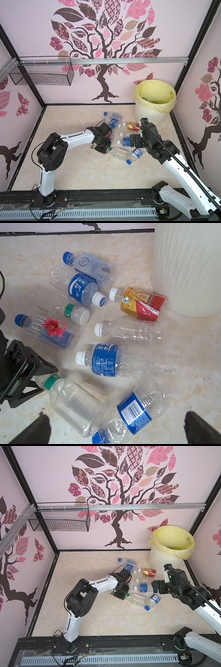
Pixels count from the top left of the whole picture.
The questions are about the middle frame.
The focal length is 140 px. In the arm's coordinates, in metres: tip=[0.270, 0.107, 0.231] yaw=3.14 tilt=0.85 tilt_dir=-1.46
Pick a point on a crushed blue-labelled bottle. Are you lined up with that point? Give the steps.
Crushed blue-labelled bottle: at (134, 412)
Going straight down, the gripper lands at: (127, 407)
Gap right in the picture ≈ 0.012 m
Gap up in the picture ≈ -0.007 m
Picture right, in the arm's axes = (cos(yaw), sin(yaw)) = (cos(3.14), sin(3.14)) = (-1.000, 0.002)
Picture up, in the arm's axes = (-sin(yaw), cos(yaw)) = (-0.002, -1.000)
Move = gap right × picture right + gap up × picture up = 0.012 × (-1.000, 0.002) + (-0.007) × (-0.002, -1.000) = (-0.012, 0.007) m
Goal = tip + move = (0.270, 0.107) + (-0.012, 0.007) = (0.258, 0.114) m
Length of the move = √((-0.012)² + 0.007²) = 0.014 m
Lined up (within 0.02 m)? 0.014 < 0.02, so yes
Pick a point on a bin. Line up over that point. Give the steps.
Bin: at (214, 266)
Going straight down, the gripper lands at: (127, 407)
Gap right in the picture ≈ 0.138 m
Gap up in the picture ≈ 0.179 m
Picture right, in the arm's axes = (cos(yaw), sin(yaw)) = (cos(3.14), sin(3.14)) = (-1.000, 0.002)
Picture up, in the arm's axes = (-sin(yaw), cos(yaw)) = (-0.002, -1.000)
Move = gap right × picture right + gap up × picture up = 0.138 × (-1.000, 0.002) + 0.179 × (-0.002, -1.000) = (-0.138, -0.179) m
Goal = tip + move = (0.270, 0.107) + (-0.138, -0.179) = (0.132, -0.072) m
Length of the move = √((-0.138)² + (-0.179)²) = 0.226 m
Lined up before moving (within 0.02 m)? 0.226 ≥ 0.02, so no
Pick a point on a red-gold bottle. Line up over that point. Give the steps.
Red-gold bottle: at (141, 303)
Going straight down, the gripper lands at: (127, 407)
Gap right in the picture ≈ 0.037 m
Gap up in the picture ≈ 0.197 m
Picture right, in the arm's axes = (cos(yaw), sin(yaw)) = (cos(3.14), sin(3.14)) = (-1.000, 0.002)
Picture up, in the arm's axes = (-sin(yaw), cos(yaw)) = (-0.002, -1.000)
Move = gap right × picture right + gap up × picture up = 0.037 × (-1.000, 0.002) + 0.197 × (-0.002, -1.000) = (-0.037, -0.197) m
Goal = tip + move = (0.270, 0.107) + (-0.037, -0.197) = (0.233, -0.090) m
Length of the move = √((-0.037)² + (-0.197)²) = 0.200 m
Lined up before moving (within 0.02 m)? 0.200 ≥ 0.02, so no
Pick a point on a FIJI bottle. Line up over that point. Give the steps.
FIJI bottle: at (51, 329)
Going straight down, the gripper lands at: (127, 407)
Gap right in the picture ≈ -0.171 m
Gap up in the picture ≈ 0.154 m
Picture right, in the arm's axes = (cos(yaw), sin(yaw)) = (cos(3.14), sin(3.14)) = (-1.000, 0.002)
Picture up, in the arm's axes = (-sin(yaw), cos(yaw)) = (-0.002, -1.000)
Move = gap right × picture right + gap up × picture up = -0.171 × (-1.000, 0.002) + 0.154 × (-0.002, -1.000) = (0.171, -0.154) m
Goal = tip + move = (0.270, 0.107) + (0.171, -0.154) = (0.441, -0.047) m
Length of the move = √(0.171² + (-0.154)²) = 0.230 m
Lined up before moving (within 0.02 m)? 0.230 ≥ 0.02, so no
